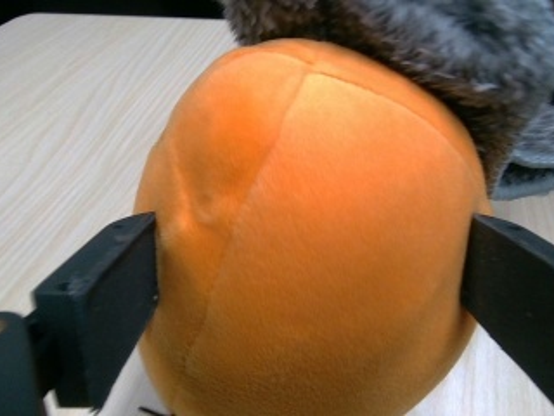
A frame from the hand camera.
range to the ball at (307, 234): 7 centimeters.
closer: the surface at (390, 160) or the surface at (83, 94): The surface at (390, 160).
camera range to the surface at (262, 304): 7 centimeters.
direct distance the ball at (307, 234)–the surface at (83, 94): 34 centimeters.
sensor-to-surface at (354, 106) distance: 8 centimeters.
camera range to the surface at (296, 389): 8 centimeters.
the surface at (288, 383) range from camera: 8 centimeters.
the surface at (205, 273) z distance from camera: 8 centimeters.
